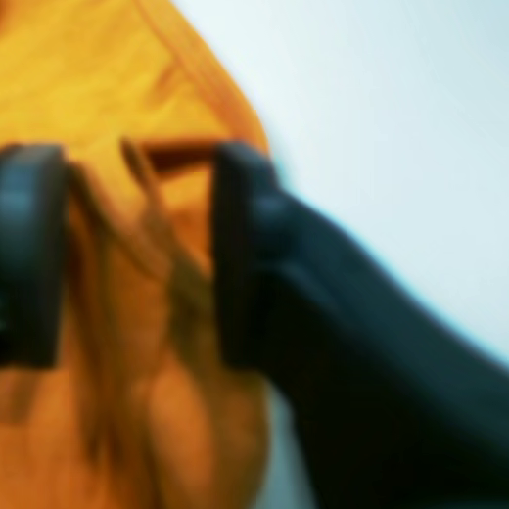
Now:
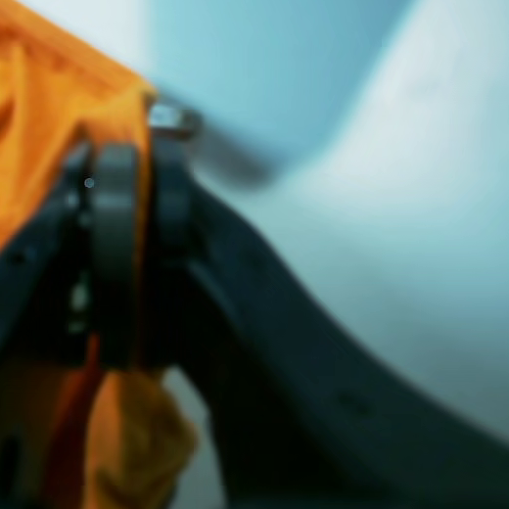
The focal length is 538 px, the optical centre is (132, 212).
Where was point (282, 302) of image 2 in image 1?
on the gripper
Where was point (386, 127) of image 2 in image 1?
out of view
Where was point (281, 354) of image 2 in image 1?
on the gripper
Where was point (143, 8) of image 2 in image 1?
out of view
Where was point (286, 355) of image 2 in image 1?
on the gripper
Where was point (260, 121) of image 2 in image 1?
out of view
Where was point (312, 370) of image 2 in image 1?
on the gripper
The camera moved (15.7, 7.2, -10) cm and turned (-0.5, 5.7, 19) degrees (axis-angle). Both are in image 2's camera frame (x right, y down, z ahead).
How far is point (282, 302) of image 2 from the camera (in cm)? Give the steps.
Same point in image 1: it moves with the camera, so can't triangulate
Estimated depth: about 7.3 cm
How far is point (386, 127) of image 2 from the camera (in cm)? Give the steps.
Same point in image 1: out of view, so can't triangulate
Estimated depth: about 17.6 cm
